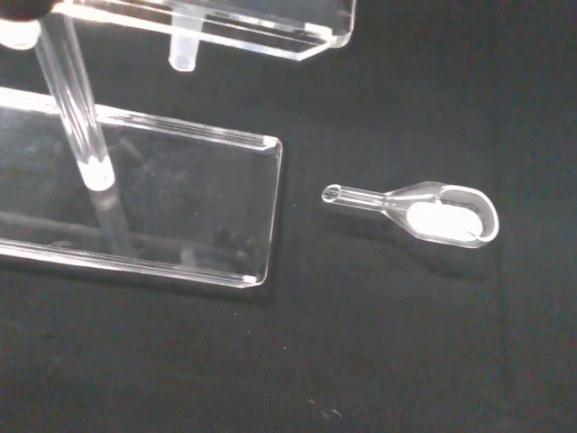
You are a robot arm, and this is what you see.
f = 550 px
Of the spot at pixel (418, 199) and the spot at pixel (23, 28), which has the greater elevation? spot at pixel (23, 28)
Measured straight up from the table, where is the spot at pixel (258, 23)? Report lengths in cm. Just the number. 18.3
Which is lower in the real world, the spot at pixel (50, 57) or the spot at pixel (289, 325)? spot at pixel (289, 325)
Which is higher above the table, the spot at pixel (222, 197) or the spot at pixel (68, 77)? spot at pixel (68, 77)
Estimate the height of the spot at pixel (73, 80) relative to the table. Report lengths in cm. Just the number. 9.9
